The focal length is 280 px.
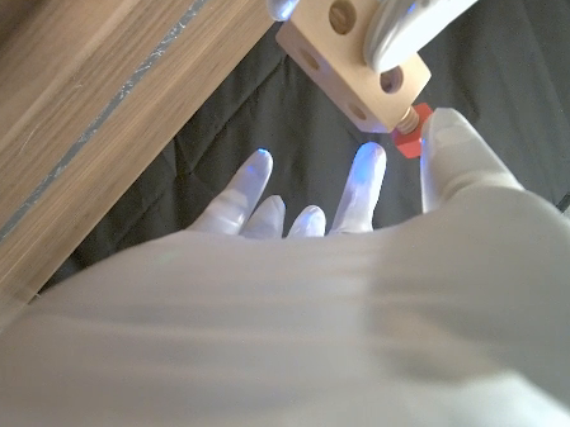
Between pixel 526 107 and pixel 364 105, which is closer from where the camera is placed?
pixel 364 105

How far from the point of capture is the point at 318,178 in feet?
2.019

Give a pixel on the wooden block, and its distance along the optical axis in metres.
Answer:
(353, 53), 0.107 metres

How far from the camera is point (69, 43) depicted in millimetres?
212

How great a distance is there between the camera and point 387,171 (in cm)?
63.5

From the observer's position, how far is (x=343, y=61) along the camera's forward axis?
108 mm

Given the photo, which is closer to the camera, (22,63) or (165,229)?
(22,63)

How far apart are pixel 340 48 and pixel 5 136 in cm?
25.5

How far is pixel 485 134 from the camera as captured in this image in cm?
65.1

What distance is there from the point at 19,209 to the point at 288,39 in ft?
1.121

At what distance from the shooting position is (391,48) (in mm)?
104

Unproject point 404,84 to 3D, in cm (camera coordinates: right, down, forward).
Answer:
(4.9, -4.8, 11.2)

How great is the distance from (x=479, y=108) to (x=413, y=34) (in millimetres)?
696

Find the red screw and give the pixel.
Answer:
[409,141]

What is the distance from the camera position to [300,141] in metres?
0.597

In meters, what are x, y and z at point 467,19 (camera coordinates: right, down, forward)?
(0.405, -0.396, 0.597)

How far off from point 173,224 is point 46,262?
0.196m

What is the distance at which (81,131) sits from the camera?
0.303m

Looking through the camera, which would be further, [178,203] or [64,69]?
[178,203]
